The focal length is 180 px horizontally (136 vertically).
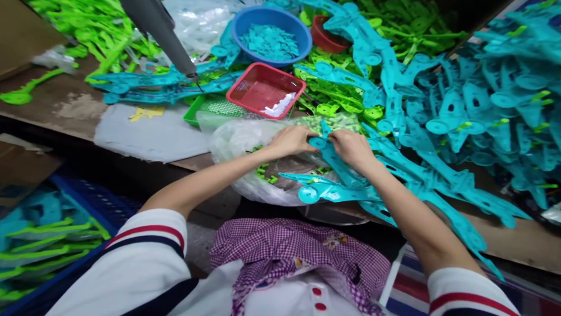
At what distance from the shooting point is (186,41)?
0.526 metres

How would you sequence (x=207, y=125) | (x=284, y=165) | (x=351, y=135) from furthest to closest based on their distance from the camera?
(x=284, y=165) → (x=207, y=125) → (x=351, y=135)

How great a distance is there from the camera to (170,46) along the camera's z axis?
0.303 m

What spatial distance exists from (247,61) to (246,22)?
0.360 ft

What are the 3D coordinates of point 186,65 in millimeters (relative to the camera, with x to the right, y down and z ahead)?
(-174, -229, 346)

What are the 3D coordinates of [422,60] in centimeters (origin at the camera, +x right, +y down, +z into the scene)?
(41.3, -37.6, 47.7)

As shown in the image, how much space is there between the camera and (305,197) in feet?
1.191

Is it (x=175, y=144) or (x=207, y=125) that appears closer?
(x=207, y=125)

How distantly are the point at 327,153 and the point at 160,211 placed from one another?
33.1cm

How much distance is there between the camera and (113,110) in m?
0.493

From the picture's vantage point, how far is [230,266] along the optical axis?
33.3 centimetres

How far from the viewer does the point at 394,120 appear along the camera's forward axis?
17.31 inches

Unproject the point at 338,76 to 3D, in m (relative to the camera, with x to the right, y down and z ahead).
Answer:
(0.143, -0.264, 0.424)

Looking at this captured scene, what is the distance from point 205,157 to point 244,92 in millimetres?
240

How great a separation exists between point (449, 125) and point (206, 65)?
59.3cm

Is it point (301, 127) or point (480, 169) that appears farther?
point (480, 169)

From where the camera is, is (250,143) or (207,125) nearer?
(250,143)

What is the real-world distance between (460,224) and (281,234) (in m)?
0.401

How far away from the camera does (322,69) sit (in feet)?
1.370

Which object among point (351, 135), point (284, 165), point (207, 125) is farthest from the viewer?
point (284, 165)

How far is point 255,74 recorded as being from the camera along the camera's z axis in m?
0.474

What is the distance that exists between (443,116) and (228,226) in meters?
0.643

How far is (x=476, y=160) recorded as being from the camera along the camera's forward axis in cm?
40.4
